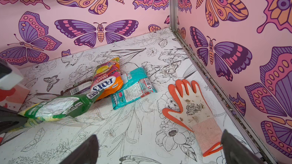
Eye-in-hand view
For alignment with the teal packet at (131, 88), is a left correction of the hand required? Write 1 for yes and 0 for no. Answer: 1
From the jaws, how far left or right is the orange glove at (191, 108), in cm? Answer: Right by 9.7 centimetres
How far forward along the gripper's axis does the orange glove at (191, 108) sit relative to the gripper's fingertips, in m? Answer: Approximately 0.221 metres
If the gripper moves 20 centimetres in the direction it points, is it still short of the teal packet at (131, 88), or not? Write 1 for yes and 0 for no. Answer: 1
